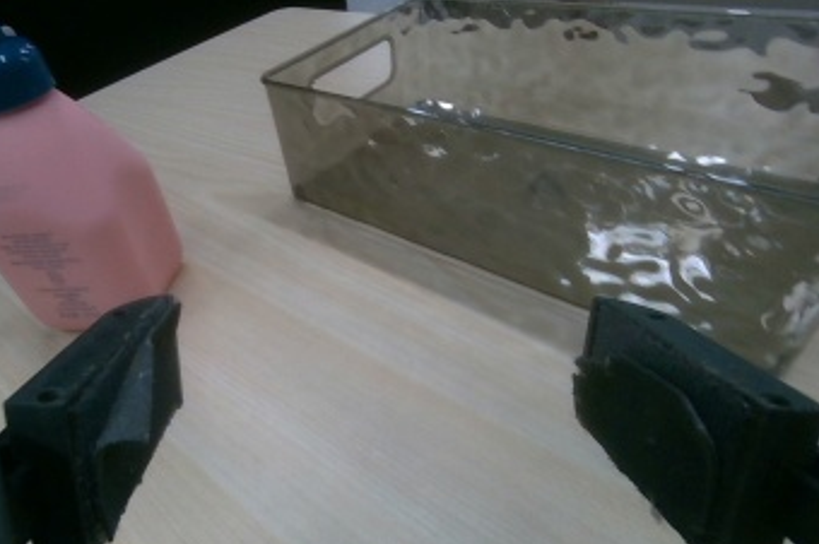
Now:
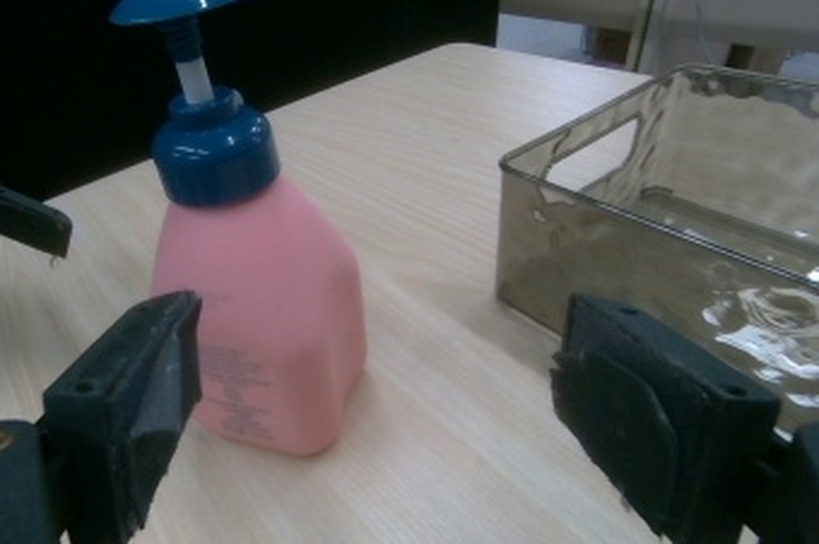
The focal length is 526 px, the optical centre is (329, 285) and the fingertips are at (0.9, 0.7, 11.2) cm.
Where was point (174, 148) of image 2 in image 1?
out of view
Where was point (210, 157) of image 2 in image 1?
out of view
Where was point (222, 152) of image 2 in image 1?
out of view
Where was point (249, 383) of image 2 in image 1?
[64, 263]
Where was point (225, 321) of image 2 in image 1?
[29, 209]
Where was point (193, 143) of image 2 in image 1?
out of view
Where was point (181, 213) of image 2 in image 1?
out of view
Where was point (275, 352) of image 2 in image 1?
[77, 231]
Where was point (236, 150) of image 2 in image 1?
[9, 66]
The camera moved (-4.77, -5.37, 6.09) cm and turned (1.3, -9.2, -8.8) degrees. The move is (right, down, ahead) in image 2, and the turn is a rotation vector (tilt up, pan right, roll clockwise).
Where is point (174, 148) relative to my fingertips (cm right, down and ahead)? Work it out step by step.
Same point in image 1: out of view, so can't triangulate
Depth ≈ 15.2 cm
Right of the camera = (x − centre x) × depth / focal length = (174 − 329) × 15.2 / 526 = -4.5 cm
Down from the camera = (y − centre y) × depth / focal length = (148 − 285) × 15.2 / 526 = -4.0 cm
From the fingertips = (right, down, depth) − fingertips = (-4.5, -4.0, 15.2) − (0.9, 0.7, 11.2) = (-5.4, -4.7, 4.0) cm
If I closed now, would that point be between the fingertips? no
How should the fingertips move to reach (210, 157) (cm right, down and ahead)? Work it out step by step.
Same point in image 1: out of view, so can't triangulate
Depth ≈ 15.0 cm
Right of the camera = (x − centre x) × depth / focal length = (210 − 329) × 15.0 / 526 = -3.4 cm
Down from the camera = (y − centre y) × depth / focal length = (157 − 285) × 15.0 / 526 = -3.7 cm
From the fingertips = (right, down, depth) − fingertips = (-3.4, -3.7, 15.0) − (0.9, 0.7, 11.2) = (-4.3, -4.4, 3.8) cm
If I closed now, would that point be between the fingertips? no
